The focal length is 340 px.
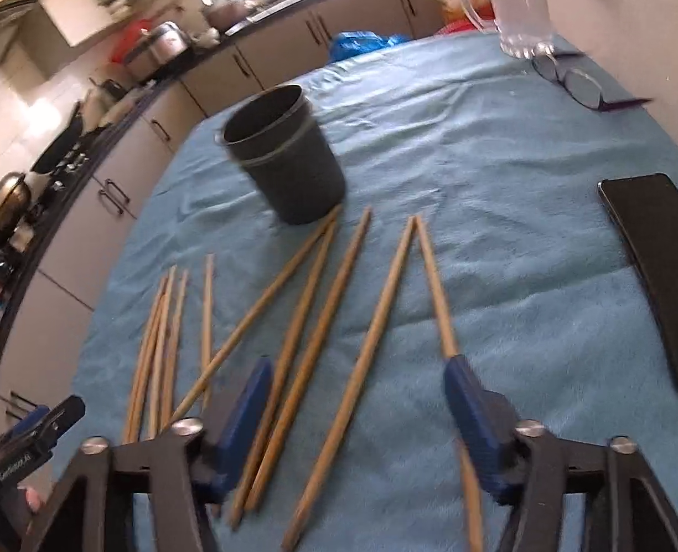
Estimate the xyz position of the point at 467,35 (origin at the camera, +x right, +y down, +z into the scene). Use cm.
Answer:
(20.4, -39.1, 42.2)

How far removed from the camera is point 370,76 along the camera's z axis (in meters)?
0.433

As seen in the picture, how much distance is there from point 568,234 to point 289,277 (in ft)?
0.691

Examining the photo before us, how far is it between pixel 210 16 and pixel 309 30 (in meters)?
0.685

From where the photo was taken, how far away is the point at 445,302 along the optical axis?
0.661 feet

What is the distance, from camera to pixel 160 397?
9.95 inches

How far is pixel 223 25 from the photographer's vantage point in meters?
1.372

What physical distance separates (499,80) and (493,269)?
10.41 inches

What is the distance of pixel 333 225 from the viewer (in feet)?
0.920

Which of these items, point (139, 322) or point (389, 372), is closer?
point (389, 372)

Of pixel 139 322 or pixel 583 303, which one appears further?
pixel 139 322

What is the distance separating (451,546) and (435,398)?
0.084 metres

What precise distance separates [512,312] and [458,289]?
3.8 cm

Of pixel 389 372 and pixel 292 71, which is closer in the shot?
pixel 389 372

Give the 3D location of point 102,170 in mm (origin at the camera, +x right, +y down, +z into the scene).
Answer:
(-846, -364, 949)

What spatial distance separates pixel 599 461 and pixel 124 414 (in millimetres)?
347

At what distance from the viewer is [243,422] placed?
0.085 meters

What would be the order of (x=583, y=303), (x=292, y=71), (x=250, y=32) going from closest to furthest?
(x=583, y=303)
(x=250, y=32)
(x=292, y=71)

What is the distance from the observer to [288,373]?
0.720ft

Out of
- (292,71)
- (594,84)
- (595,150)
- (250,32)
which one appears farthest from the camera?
(292,71)

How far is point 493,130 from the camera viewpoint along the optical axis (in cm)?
27.2

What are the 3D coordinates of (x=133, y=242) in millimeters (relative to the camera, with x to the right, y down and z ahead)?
(-309, -49, 441)

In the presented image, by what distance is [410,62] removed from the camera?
0.418m
